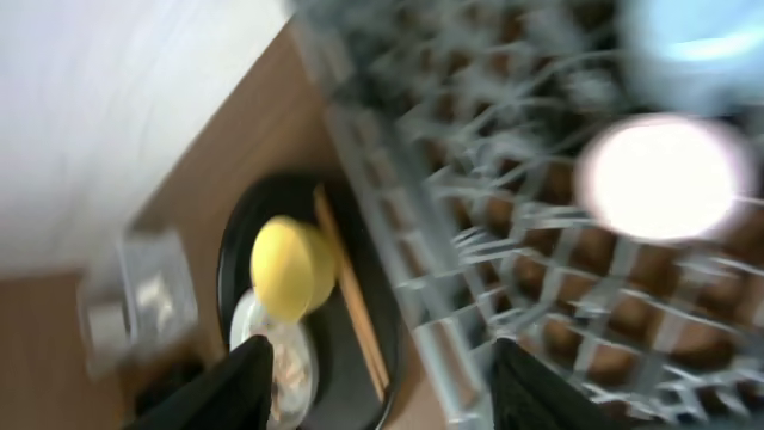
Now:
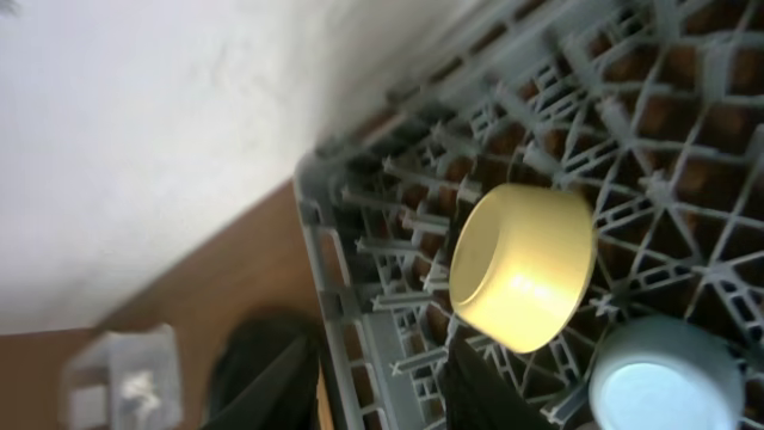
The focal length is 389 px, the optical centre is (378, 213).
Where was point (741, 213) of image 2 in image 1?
out of view
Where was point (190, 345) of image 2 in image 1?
[198, 242]
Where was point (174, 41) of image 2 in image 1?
out of view
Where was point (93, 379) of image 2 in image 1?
[108, 297]
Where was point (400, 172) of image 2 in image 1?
out of view
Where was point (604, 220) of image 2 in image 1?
out of view
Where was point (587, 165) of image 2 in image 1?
out of view
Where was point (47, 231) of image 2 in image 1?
[29, 110]
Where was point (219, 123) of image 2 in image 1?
out of view
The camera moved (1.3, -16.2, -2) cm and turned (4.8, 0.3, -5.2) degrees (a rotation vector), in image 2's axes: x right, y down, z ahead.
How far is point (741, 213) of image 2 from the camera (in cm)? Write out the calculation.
Same point in image 1: out of view, so can't triangulate
Estimated depth ≈ 24.5 cm
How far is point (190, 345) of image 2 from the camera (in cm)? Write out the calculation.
Same point in image 1: (198, 242)
Lens distortion: small
Without the rotation = (198, 242) rotated by (-4.8, -0.3, 5.2) degrees = (191, 258)
Shift in y = 258 − 345 = -87 px
Pixels from centre = 258 − 213 = 45 px
Depth = (focal length × move down − pixels from centre × move ahead) ÷ shift = (389 × (-16.2) − 45 × (-2)) ÷ (-87) = (-6301.8 − (-90)) ÷ (-87) = -6211.8 ÷ (-87) = 71.4 cm
